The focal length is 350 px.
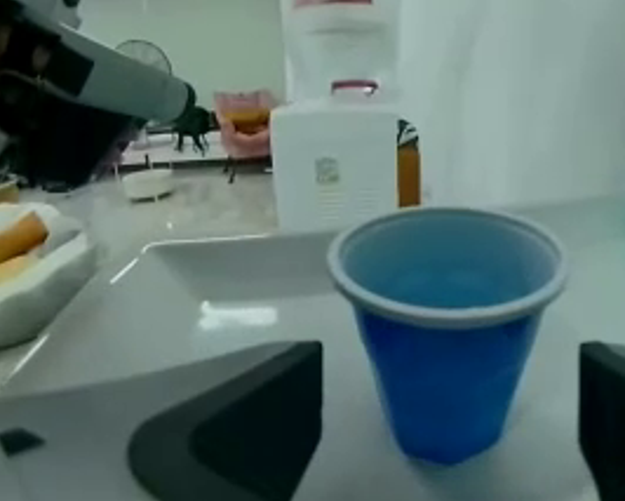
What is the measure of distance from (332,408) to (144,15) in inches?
190.60

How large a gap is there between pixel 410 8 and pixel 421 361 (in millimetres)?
2302

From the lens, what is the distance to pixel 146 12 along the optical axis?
3635 mm

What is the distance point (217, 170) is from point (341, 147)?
3449 mm

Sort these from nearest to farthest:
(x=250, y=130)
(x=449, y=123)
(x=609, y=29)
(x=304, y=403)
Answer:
(x=304, y=403) → (x=609, y=29) → (x=449, y=123) → (x=250, y=130)

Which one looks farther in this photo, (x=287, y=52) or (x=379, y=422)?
(x=287, y=52)

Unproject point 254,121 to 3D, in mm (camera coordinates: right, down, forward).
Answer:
(-627, -1268, 3564)

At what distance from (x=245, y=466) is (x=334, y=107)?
0.76 m

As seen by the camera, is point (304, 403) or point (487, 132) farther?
point (487, 132)

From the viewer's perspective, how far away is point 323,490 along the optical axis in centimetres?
11.9

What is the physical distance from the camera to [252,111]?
3609 millimetres

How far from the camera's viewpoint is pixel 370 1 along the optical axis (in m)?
0.65

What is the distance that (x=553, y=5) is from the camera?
0.42 m

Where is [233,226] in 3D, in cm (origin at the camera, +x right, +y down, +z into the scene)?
(-52.8, -14.8, 249.8)

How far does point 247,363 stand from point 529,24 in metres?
0.76

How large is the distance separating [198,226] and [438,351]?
2.62 m

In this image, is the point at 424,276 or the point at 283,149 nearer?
the point at 424,276

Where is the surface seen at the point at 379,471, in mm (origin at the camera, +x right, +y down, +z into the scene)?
(19, 79, 121)

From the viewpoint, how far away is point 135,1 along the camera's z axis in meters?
3.59

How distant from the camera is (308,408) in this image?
9.3 centimetres

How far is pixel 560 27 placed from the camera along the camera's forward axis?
41.6 centimetres

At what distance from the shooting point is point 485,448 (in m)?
0.12

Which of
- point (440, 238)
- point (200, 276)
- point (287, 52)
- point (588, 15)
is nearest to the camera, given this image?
point (440, 238)
